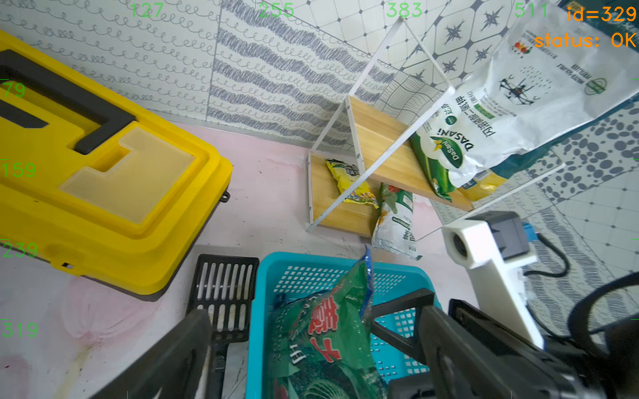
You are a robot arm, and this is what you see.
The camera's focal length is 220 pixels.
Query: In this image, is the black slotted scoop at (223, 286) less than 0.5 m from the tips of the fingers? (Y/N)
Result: Y
